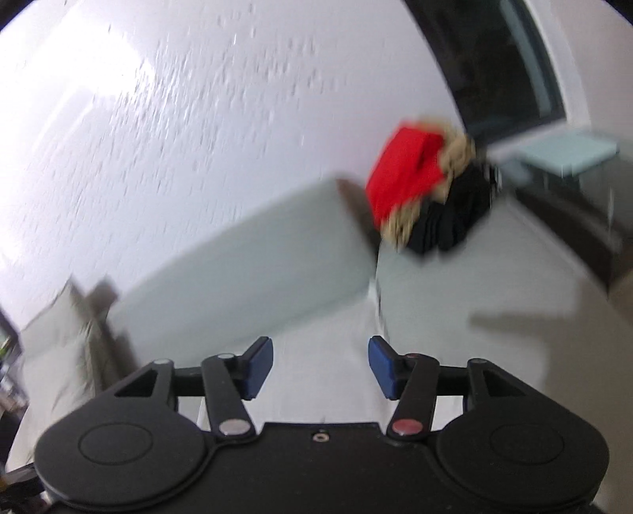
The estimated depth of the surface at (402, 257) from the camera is 53.2 cm.
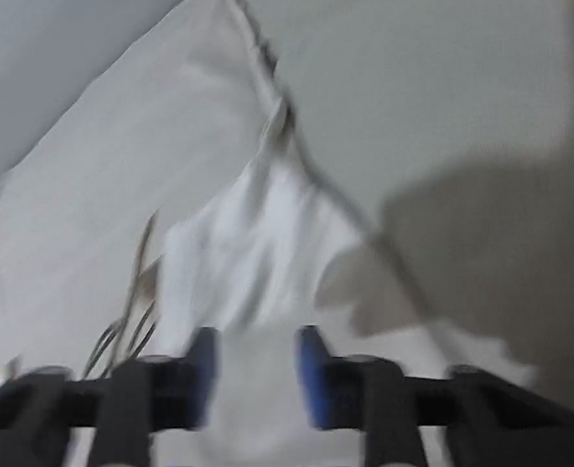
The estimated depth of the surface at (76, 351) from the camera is 28.3 cm.
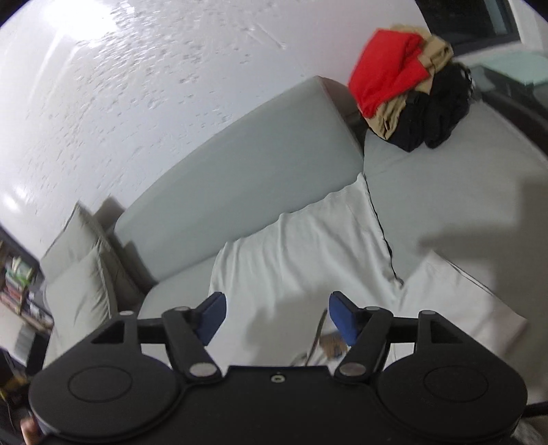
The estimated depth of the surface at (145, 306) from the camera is 76.3 cm.
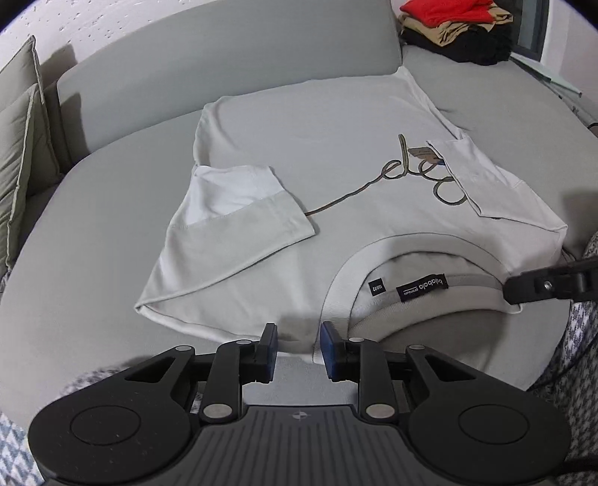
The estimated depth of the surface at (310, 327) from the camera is 17.3 cm.
